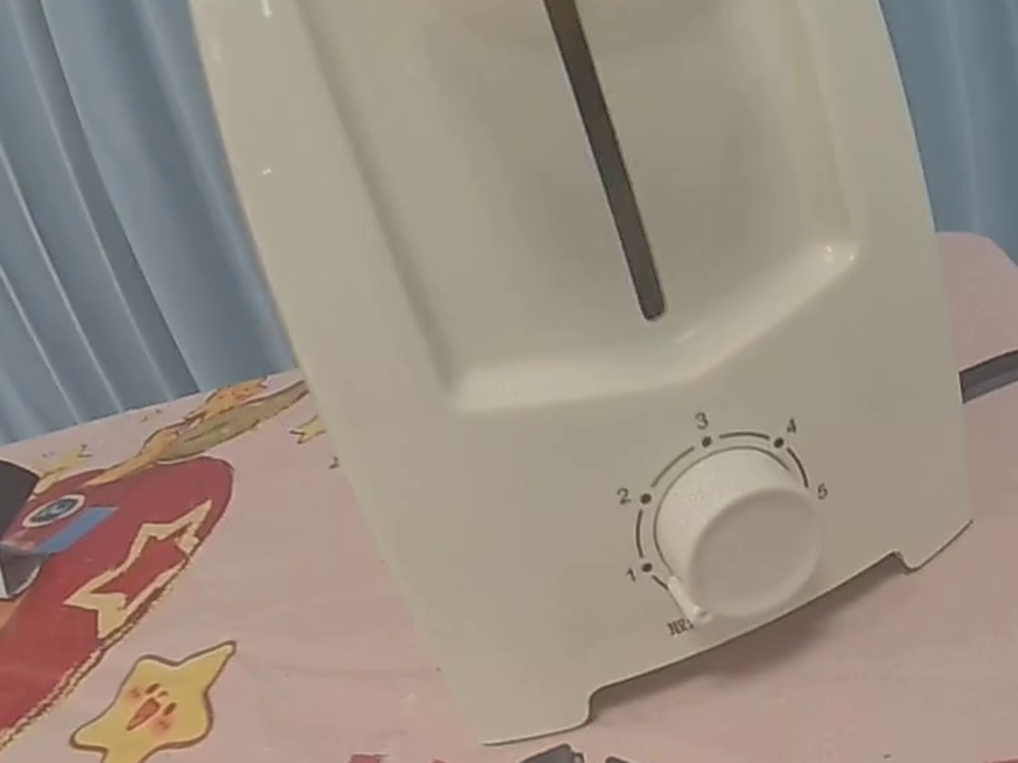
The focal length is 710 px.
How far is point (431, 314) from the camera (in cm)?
11.2
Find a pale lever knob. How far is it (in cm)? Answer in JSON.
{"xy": [736, 535], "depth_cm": 12.2}
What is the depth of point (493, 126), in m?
0.105
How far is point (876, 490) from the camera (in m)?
0.140
